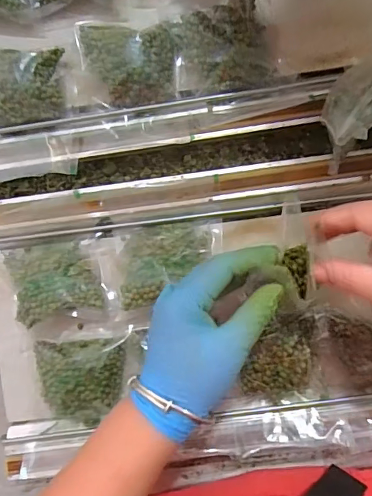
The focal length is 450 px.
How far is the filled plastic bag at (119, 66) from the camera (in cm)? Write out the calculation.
Endpoints: (82, 65), (176, 65)
Actual size ≈ 8.3 cm
Apparent size = 176 − 82 = 94 px
Distance = focal length × actual size / apparent size = 450 × 8.3 / 94 = 39.7 cm
